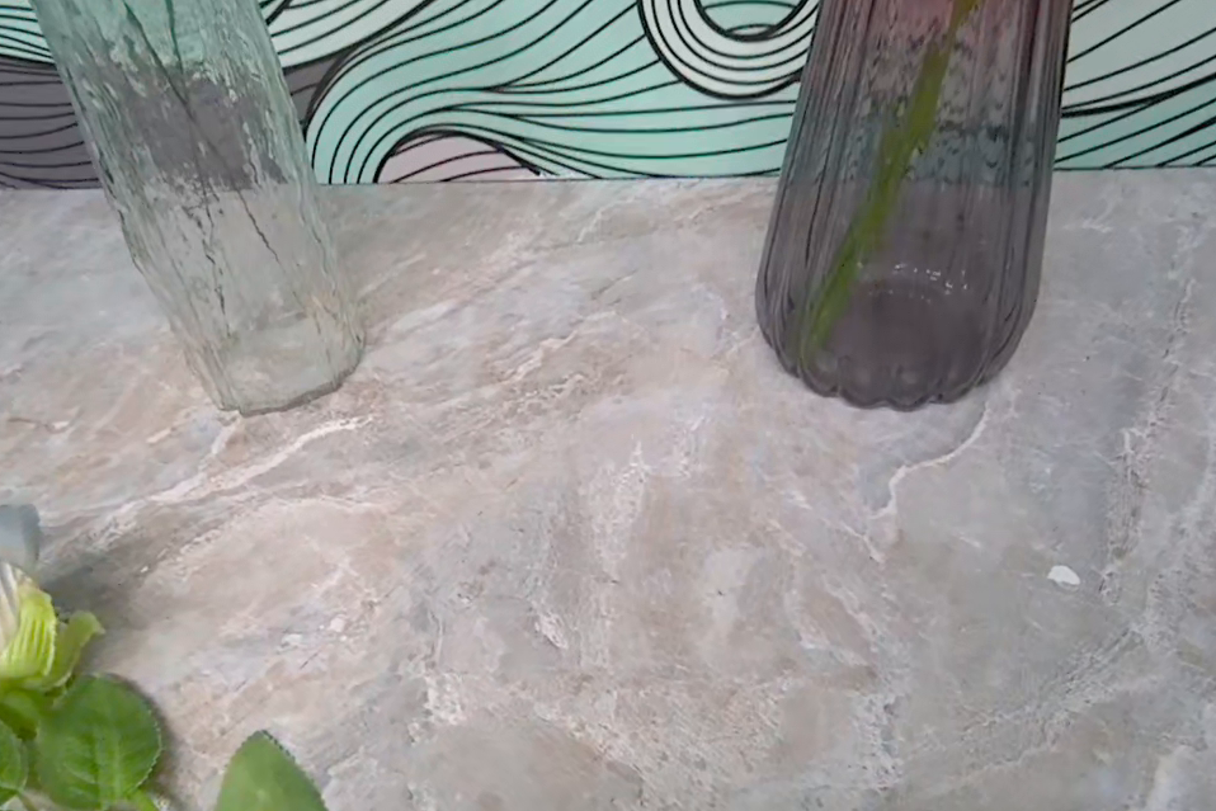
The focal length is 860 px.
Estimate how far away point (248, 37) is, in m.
0.302
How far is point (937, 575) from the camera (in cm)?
27.6
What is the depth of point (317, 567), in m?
0.308
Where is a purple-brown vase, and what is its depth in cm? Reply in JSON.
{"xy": [905, 234], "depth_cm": 28.9}
